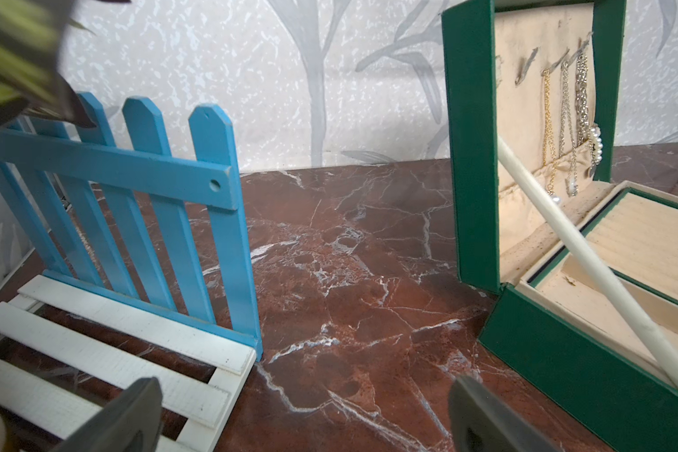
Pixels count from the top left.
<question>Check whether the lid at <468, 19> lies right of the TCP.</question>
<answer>Yes.</answer>
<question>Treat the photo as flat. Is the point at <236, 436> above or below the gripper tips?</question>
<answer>Below.</answer>
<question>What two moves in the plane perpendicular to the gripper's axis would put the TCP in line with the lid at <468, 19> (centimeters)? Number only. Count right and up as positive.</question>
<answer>[9.0, 10.7]</answer>
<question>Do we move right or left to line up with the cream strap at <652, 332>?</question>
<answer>right</answer>
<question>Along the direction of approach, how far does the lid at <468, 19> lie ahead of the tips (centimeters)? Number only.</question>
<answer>12.9</answer>
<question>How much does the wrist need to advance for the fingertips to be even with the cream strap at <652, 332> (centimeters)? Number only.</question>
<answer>4.6</answer>
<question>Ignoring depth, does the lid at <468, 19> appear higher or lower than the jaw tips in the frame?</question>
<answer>Higher.</answer>
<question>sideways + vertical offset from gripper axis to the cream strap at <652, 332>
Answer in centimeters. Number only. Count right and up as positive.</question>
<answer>[17.2, -2.3]</answer>
